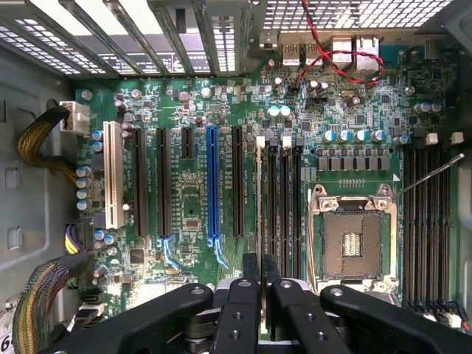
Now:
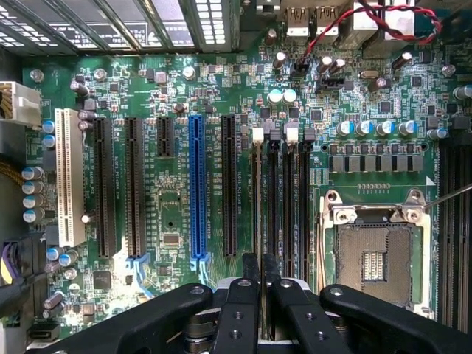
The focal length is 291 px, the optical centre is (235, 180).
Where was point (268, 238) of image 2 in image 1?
[268, 223]
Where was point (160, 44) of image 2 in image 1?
[183, 70]
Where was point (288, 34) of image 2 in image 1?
[284, 64]
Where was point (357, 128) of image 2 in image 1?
[338, 136]
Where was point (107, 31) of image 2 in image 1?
[142, 59]
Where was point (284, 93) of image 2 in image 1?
[280, 108]
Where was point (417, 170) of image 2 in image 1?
[386, 169]
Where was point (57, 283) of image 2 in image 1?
[101, 259]
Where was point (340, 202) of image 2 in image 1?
[325, 194]
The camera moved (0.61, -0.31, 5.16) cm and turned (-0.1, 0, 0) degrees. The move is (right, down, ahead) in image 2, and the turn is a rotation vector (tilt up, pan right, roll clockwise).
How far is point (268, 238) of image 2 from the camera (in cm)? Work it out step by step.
In image 1: (268, 223)
Lens distortion: small
Corrected for the turn = (268, 223) rotated by (0.1, 0, 0) degrees = (268, 222)
Shift in y = 222 - 238 = -16 px
Pixels from centre = 222 - 180 = 42 px
Depth = (focal length * move down - pixels from centre * move ahead) / shift = (291 * (-0.31) - 42 * 5.16) / (-16) = (-90.21 - 216.72) / (-16) = -306.93 / (-16) = 19.2 cm
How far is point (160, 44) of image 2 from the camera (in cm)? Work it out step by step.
In image 1: (183, 70)
Lens distortion: small
Corrected for the turn = (183, 70) rotated by (0.1, 0, 0) degrees = (183, 69)
Shift in y = 69 - 44 = 25 px
Pixels from centre = 69 - 180 = -111 px
Depth = (focal length * move down - pixels from centre * move ahead) / shift = (291 * (-0.31) - (-111) * 5.16) / 25 = (-90.21 - (-572.76)) / 25 = 482.55 / 25 = 19.3 cm
